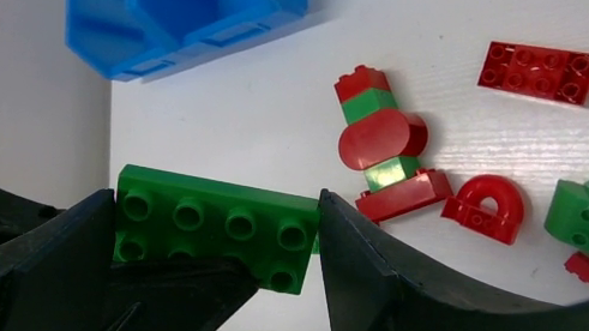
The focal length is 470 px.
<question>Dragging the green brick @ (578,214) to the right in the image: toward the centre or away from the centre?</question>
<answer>away from the centre</answer>
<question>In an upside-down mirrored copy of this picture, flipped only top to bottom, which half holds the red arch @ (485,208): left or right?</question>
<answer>right</answer>
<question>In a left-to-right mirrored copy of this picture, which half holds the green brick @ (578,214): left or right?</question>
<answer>left</answer>
